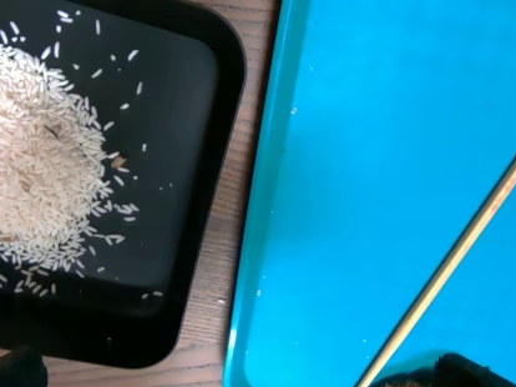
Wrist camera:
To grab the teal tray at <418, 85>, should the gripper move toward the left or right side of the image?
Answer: right
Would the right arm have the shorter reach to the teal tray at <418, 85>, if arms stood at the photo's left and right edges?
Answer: yes
